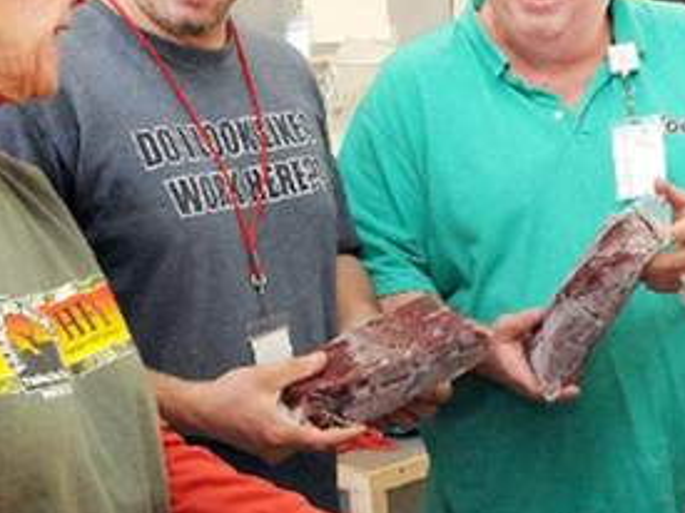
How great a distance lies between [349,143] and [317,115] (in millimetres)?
205

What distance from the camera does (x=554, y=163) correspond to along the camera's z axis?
2208mm

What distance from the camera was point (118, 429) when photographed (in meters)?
1.39

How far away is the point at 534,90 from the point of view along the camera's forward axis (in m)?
2.24

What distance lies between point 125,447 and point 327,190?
0.76m

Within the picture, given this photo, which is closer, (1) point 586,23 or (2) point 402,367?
(2) point 402,367

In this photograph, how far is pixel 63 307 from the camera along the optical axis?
4.52ft

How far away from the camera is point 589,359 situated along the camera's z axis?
7.02 ft

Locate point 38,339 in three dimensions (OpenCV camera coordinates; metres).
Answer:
(-0.28, 0.08, 1.32)

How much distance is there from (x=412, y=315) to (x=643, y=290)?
1.65 feet

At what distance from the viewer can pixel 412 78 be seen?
231 cm

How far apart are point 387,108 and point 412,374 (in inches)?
24.8

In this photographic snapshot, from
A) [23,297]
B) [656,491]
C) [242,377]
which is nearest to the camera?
[23,297]

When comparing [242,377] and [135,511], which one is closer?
[135,511]

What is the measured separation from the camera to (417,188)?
2.27 metres

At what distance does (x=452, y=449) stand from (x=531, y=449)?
0.14 m

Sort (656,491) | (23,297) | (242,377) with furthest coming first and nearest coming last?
(656,491) → (242,377) → (23,297)

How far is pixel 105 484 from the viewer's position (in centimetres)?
136

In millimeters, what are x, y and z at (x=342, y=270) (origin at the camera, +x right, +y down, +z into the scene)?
(1, 22, 2169)

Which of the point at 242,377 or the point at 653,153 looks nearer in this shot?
the point at 242,377

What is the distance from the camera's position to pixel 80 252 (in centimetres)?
149

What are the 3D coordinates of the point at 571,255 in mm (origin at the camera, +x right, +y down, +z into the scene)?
(364, -3, 2185)

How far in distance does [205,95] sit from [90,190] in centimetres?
23
